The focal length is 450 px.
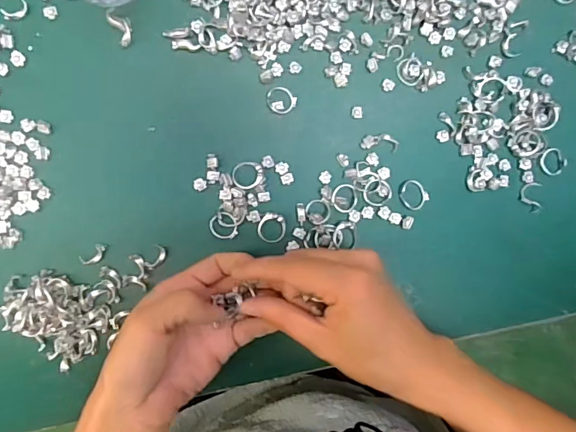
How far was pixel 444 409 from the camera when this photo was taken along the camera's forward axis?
0.26m

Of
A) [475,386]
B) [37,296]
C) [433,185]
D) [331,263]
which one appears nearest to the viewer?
[331,263]

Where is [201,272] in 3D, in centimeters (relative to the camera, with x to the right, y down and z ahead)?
(-5.7, 3.7, 29.2)

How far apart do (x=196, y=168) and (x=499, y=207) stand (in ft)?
0.79

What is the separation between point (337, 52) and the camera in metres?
0.35

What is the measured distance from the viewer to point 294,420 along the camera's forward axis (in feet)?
1.06

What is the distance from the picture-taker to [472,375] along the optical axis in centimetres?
27.8

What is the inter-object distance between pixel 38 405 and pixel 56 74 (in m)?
0.24

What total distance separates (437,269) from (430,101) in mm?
133

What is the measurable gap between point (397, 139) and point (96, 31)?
0.24 metres

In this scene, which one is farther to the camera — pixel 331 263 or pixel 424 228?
pixel 424 228

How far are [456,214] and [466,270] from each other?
0.05 metres

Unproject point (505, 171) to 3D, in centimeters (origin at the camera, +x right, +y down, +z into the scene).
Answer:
(17.2, -3.5, 36.2)

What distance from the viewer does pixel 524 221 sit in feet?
1.21

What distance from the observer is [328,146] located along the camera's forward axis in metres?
0.35

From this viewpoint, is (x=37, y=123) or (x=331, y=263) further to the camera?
(x=37, y=123)

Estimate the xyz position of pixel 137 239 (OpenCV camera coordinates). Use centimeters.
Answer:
(-11.4, 1.8, 33.3)

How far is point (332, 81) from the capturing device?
34.8cm

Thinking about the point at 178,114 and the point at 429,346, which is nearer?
the point at 429,346

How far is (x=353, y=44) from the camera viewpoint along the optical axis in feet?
1.15

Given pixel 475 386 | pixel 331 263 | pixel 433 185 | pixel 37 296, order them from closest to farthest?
pixel 331 263 < pixel 475 386 < pixel 37 296 < pixel 433 185

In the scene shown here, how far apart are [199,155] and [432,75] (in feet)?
0.63

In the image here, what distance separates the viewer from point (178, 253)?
335mm
